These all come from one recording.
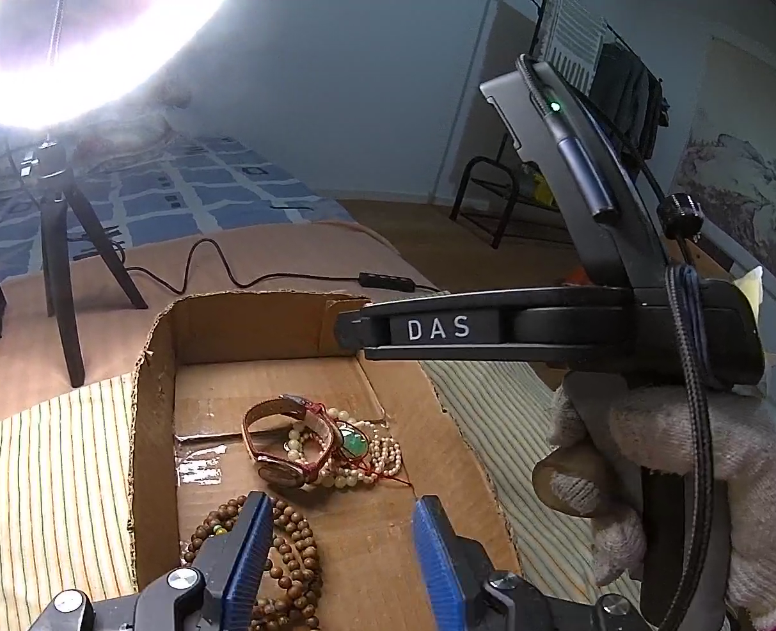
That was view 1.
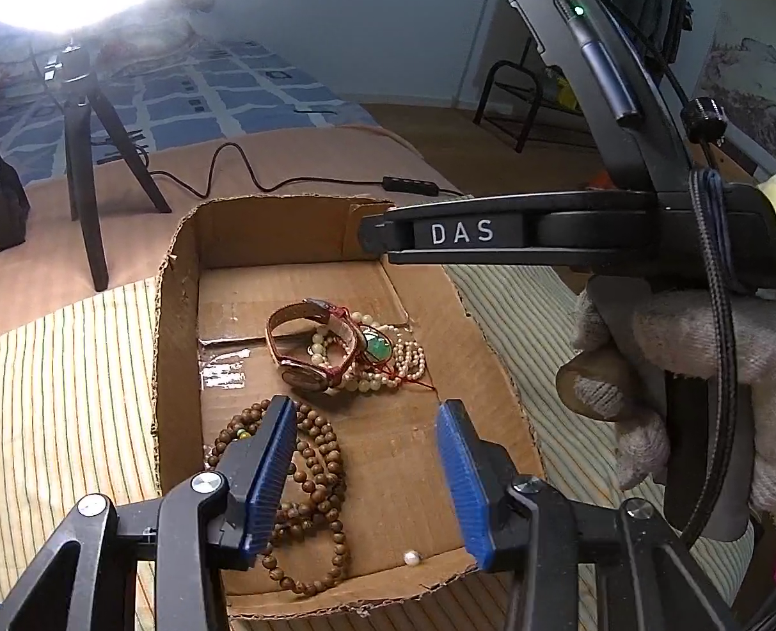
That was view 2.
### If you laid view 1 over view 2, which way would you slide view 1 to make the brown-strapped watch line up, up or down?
Up.

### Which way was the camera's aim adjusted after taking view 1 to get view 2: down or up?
Down.

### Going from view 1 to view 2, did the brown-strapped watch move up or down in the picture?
Up.

